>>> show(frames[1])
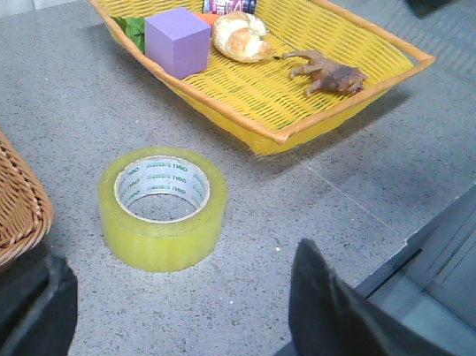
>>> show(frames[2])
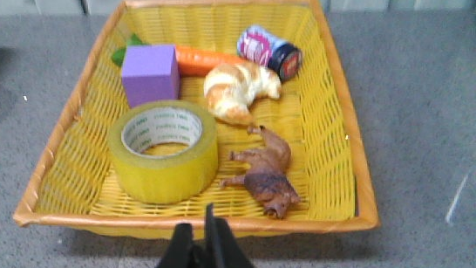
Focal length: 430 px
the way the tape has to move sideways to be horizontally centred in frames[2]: right.
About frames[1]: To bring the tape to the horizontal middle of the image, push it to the right.
